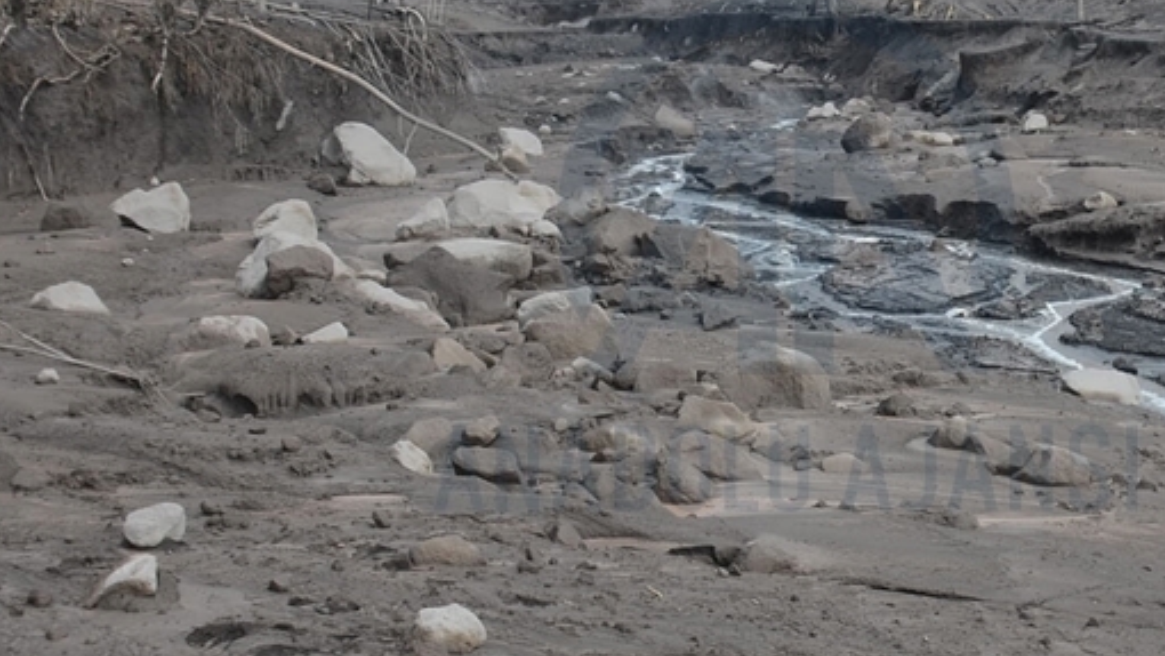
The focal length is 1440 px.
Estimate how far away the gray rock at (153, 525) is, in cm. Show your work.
Edge pixels: (121, 533), (187, 517)
Actual size ≈ 24.4 cm
Size in pixels = √((187 - 121)² + (533 - 517)²) = 68 px
Distance = focal length × actual size / size in pixels = 1440 × 24.4 / 68 = 516.7 cm
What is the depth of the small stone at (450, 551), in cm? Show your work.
Edge pixels: (407, 552), (481, 552)
Actual size ≈ 27.7 cm
Size in pixels = 481 - 407 = 74 px
Distance = focal length × actual size / size in pixels = 1440 × 27.7 / 74 = 539.0 cm
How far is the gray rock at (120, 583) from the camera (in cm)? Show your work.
Edge pixels: (92, 594), (160, 583)
Actual size ≈ 21.9 cm
Size in pixels = √((160 - 92)² + (594 - 583)²) = 69 px
Distance = focal length × actual size / size in pixels = 1440 × 21.9 / 69 = 457.0 cm
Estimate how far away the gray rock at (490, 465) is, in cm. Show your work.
Edge pixels: (450, 457), (522, 474)
Actual size ≈ 34.8 cm
Size in pixels = √((522 - 450)² + (474 - 457)²) = 74 px
Distance = focal length × actual size / size in pixels = 1440 × 34.8 / 74 = 677.2 cm
